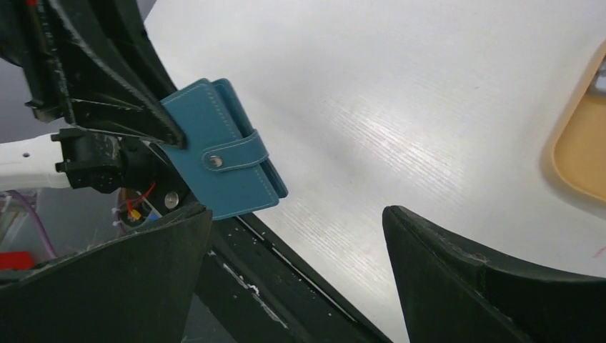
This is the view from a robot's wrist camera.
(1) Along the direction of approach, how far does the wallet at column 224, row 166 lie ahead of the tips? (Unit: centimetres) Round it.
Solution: About 6 cm
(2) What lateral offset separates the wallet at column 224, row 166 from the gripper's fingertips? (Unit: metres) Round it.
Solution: 0.05 m left
